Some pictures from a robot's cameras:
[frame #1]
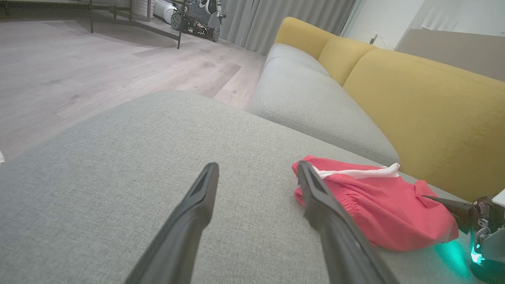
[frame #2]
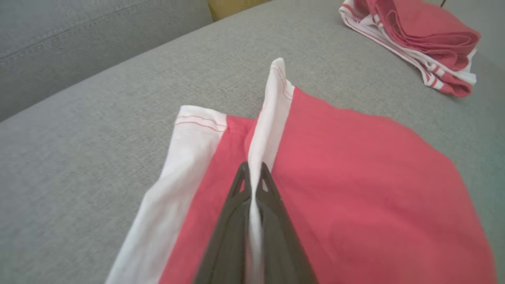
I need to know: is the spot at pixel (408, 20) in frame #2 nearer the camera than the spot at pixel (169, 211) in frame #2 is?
No
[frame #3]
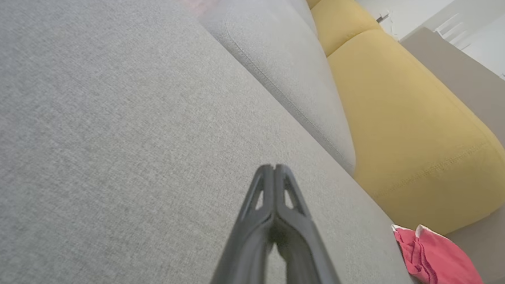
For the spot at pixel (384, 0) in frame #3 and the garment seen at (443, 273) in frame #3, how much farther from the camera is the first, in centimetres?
188.3 cm
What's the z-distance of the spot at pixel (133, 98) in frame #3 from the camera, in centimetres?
22.1 cm
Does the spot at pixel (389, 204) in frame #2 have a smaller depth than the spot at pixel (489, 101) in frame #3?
Yes
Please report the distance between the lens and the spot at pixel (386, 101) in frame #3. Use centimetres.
95.9 cm
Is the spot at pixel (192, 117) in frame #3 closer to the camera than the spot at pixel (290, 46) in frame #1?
Yes
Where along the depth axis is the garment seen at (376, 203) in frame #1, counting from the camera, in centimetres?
22.4 cm
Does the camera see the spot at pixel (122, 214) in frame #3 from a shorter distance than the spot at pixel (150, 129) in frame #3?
Yes
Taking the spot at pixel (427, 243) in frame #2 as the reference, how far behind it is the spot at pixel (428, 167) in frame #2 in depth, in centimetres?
2.5 cm
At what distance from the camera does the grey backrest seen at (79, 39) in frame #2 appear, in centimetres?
22.6 cm
